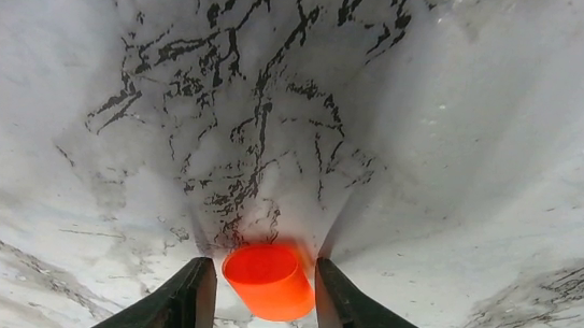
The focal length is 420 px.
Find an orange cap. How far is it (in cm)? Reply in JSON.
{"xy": [266, 273], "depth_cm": 13.7}
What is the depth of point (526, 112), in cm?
8.3
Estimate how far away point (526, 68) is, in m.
0.075
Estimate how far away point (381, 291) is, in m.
0.167
